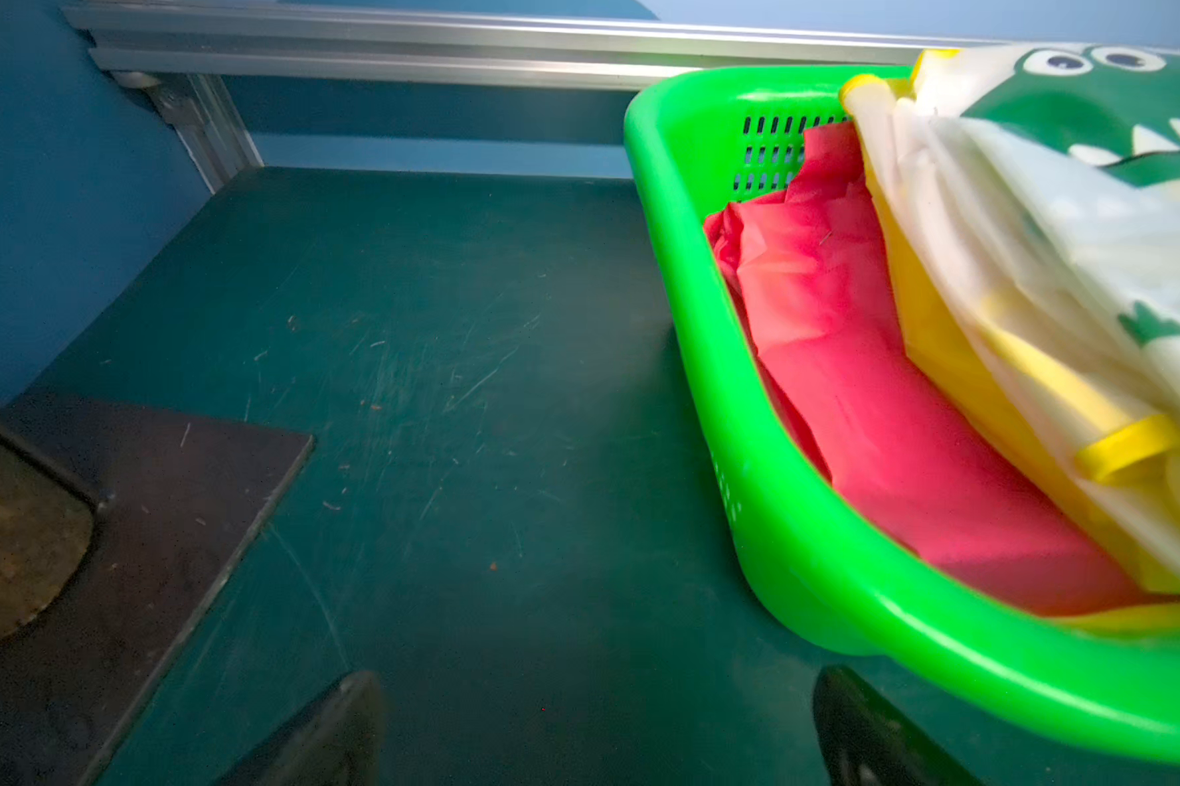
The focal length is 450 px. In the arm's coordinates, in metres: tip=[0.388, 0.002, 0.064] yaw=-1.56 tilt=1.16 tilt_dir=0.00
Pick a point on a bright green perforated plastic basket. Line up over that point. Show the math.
Bright green perforated plastic basket: at (702, 320)
Spot straight below the gripper: (598, 702)
Error right in the picture ≈ 0.023 m
Error up in the picture ≈ 0.060 m
Picture right, in the arm's axes = (cos(yaw), sin(yaw)) = (cos(-1.56), sin(-1.56)) = (0.011, -1.000)
Picture up, in the arm's axes = (-sin(yaw), cos(yaw)) = (1.000, 0.011)
Move = error right * picture right + error up * picture up = 0.023 * (0.011, -1.000) + 0.060 * (1.000, 0.011) = (0.060, -0.022) m
New position = tip + move = (0.388, 0.002) + (0.060, -0.022) = (0.448, -0.020) m
Length of the move = sqrt(0.060^2 + (-0.022)^2) = 0.064 m
Lined up before the move (within 0.02 m)? 0.064 >= 0.02, so no
